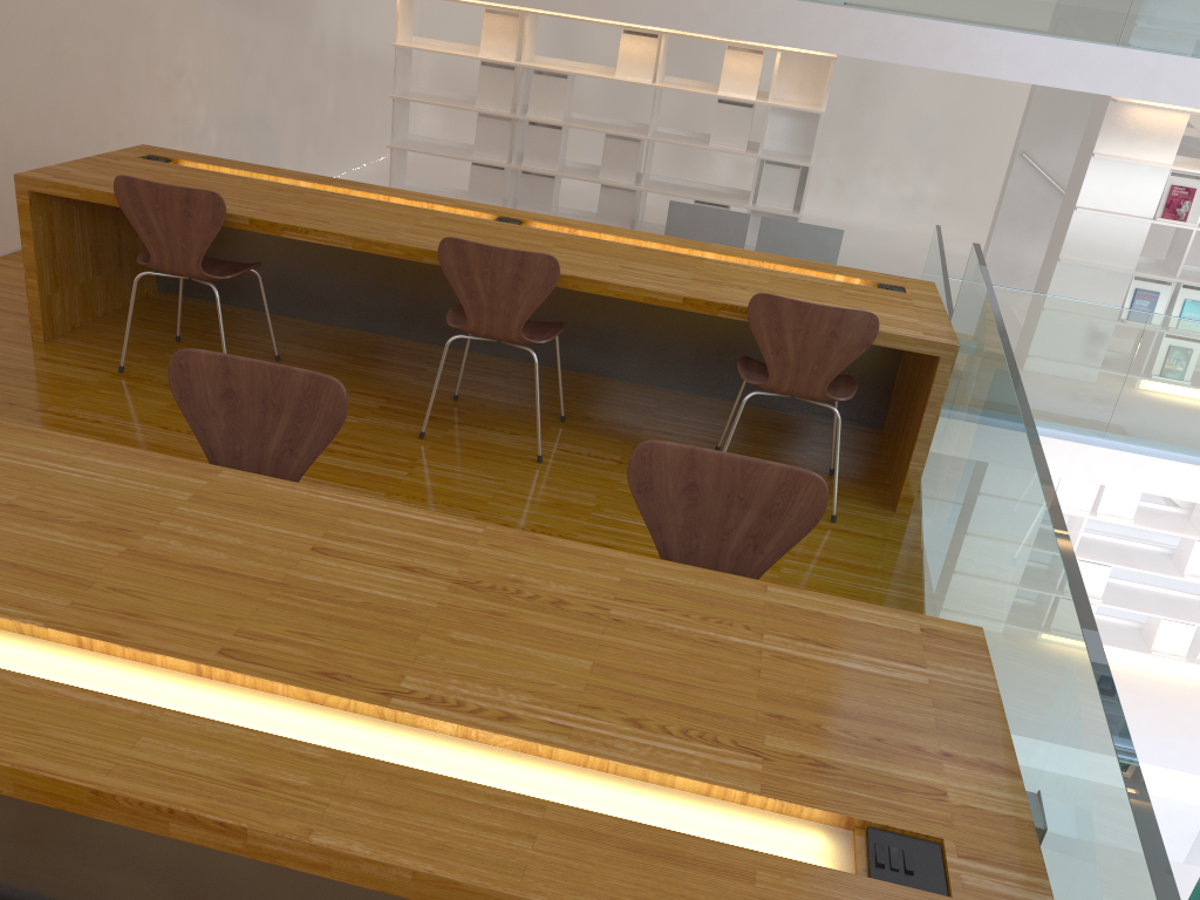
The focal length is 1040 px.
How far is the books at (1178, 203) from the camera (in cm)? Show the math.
Endpoints: (1184, 186), (1173, 220)
Real size ≈ 22.2 cm
Size in the image = √((1184 - 1173)² + (220 - 186)²) = 36 px
Depth = focal length · real size / size in the image = 1040 · 22.2 / 36 = 641.3 cm
